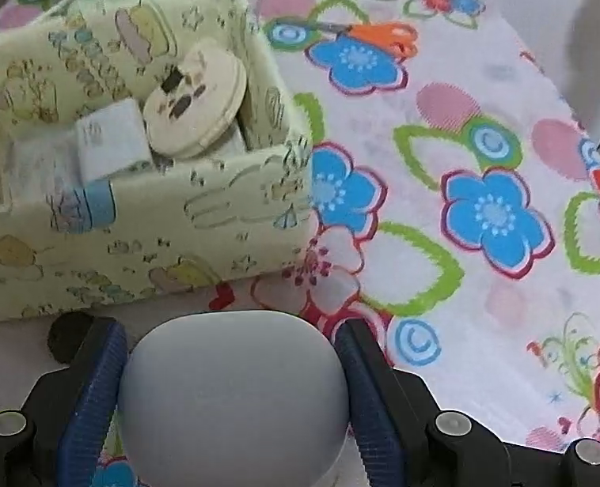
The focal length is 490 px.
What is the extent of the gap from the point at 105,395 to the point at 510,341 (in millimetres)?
227

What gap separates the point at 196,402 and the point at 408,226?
21.5 centimetres

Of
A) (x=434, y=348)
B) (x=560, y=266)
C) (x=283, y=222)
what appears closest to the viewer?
(x=283, y=222)

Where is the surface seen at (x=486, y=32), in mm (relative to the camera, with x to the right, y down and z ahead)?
(185, -196, 413)

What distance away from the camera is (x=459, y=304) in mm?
266

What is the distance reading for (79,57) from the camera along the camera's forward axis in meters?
0.27

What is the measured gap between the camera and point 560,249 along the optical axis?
288mm

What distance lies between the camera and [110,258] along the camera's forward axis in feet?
0.69

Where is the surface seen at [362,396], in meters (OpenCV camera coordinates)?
(0.014, 0.032, 0.098)

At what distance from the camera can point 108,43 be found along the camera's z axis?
10.65 inches

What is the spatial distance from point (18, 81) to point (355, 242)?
240 millimetres

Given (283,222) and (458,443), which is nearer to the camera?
(458,443)

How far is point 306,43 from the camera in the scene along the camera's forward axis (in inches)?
15.32

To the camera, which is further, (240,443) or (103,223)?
(103,223)

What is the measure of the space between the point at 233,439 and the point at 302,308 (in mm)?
164

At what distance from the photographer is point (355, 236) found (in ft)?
0.95

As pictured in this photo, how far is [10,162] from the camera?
285 mm
